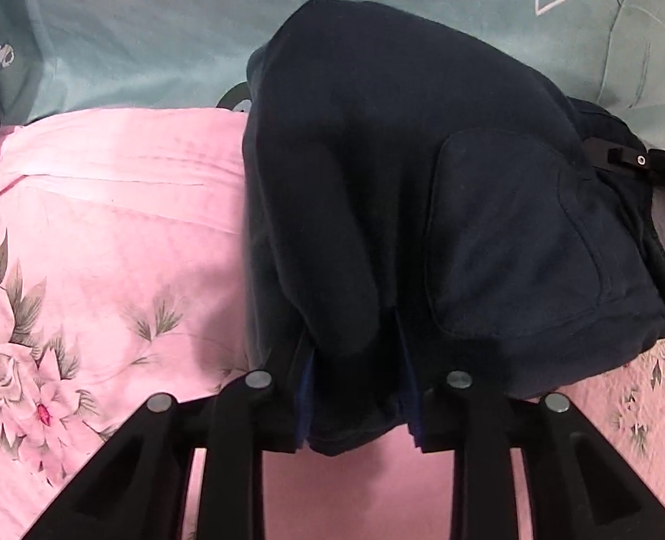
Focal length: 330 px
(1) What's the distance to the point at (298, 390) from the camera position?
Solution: Its depth is about 81 mm.
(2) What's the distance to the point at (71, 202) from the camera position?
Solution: Its depth is about 164 mm.
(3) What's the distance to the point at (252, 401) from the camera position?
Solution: Its depth is about 73 mm.
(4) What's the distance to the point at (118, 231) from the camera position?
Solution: Its depth is about 171 mm.
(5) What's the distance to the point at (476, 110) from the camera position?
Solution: Its depth is about 112 mm.
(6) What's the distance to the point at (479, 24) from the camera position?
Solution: Its depth is about 146 mm.
